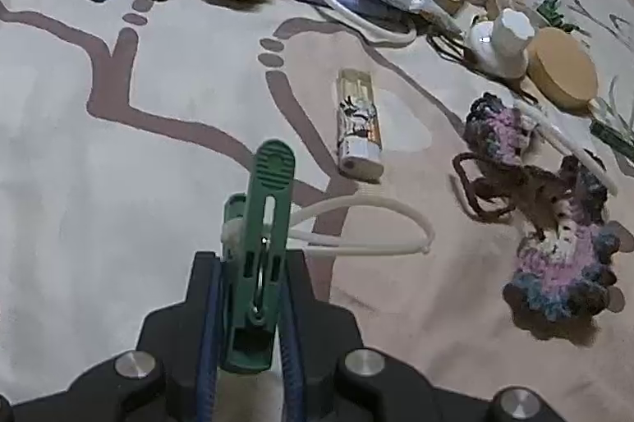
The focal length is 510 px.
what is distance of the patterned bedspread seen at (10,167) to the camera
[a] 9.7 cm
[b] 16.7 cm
b

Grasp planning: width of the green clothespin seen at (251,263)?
1.4 cm

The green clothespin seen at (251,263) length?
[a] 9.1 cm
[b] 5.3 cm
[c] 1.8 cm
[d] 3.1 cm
b

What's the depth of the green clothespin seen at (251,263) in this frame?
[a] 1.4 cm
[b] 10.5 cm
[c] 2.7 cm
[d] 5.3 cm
b

